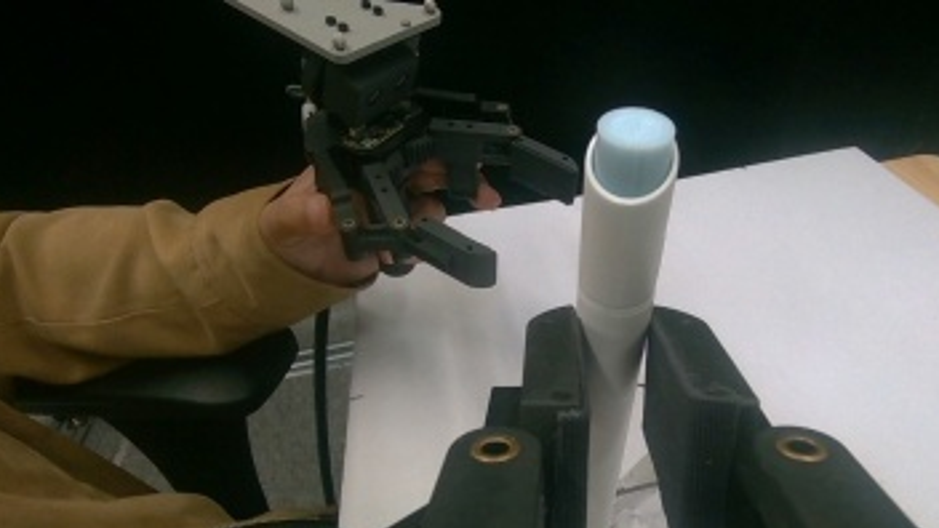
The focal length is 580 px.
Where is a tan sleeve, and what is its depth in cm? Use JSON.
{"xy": [124, 284], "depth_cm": 36.4}
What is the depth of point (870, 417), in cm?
34.3
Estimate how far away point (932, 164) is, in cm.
60.0
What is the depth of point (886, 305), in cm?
41.7
